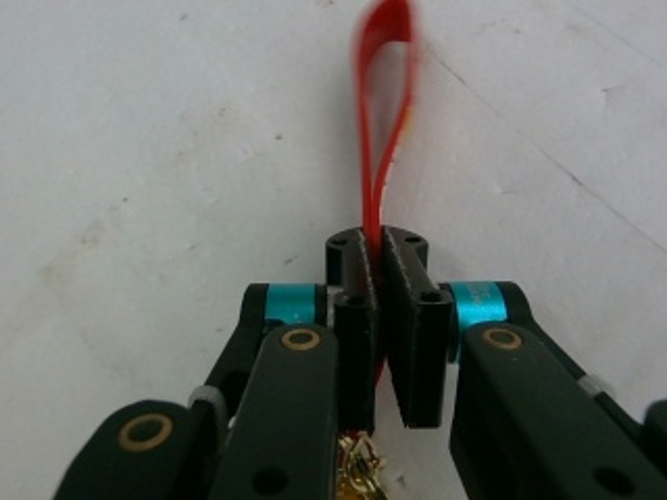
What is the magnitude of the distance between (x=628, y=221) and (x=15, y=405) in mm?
164

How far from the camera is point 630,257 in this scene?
10.4 cm

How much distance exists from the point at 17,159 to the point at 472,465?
0.502 feet

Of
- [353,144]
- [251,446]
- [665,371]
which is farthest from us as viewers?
[353,144]

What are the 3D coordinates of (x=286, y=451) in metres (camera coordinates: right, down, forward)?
(-0.005, 0.022, 0.050)

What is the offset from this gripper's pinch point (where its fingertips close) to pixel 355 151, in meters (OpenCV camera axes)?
(-0.001, -0.033, 0.008)

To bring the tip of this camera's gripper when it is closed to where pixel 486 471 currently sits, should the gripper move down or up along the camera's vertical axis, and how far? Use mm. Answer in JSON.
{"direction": "down", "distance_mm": 26}

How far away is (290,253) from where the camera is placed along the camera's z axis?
0.117 meters

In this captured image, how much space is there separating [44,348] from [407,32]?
0.438ft

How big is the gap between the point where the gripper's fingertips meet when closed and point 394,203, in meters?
0.021

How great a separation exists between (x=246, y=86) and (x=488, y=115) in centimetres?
6.8

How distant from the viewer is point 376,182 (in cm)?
11.7

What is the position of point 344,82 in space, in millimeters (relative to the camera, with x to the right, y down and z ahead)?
(3, -46, 125)

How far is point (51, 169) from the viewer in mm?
137

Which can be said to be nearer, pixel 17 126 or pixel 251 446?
pixel 251 446

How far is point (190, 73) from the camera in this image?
13.5 cm

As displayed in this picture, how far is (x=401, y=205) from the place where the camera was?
11.5cm

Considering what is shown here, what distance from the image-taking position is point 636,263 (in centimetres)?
10.3

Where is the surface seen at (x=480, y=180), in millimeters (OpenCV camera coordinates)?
(37, -17, 113)

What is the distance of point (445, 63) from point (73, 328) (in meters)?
0.125

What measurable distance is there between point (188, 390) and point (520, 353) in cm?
8.2

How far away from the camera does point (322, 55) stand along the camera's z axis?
12.8cm

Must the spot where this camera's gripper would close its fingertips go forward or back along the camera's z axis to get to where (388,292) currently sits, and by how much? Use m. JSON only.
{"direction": "back", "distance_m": 0.023}

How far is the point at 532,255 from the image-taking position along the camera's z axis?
108mm

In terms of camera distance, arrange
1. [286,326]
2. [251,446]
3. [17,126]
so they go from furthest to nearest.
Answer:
[17,126] → [286,326] → [251,446]

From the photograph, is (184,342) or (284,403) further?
(184,342)

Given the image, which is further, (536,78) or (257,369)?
(536,78)
